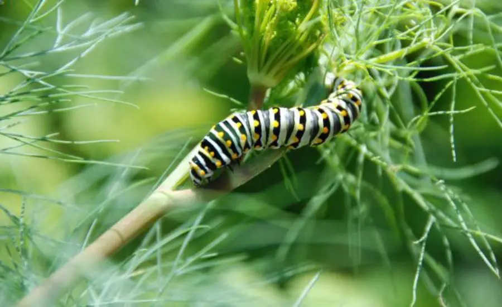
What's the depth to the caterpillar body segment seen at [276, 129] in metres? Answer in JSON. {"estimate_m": 0.207}
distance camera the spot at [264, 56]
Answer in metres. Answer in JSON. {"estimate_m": 0.207}
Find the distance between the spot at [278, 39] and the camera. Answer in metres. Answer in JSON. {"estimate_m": 0.204}
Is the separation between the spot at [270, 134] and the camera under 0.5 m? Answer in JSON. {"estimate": true}
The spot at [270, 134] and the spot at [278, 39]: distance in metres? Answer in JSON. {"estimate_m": 0.019}
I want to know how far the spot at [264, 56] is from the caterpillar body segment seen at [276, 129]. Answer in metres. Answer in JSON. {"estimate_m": 0.015}
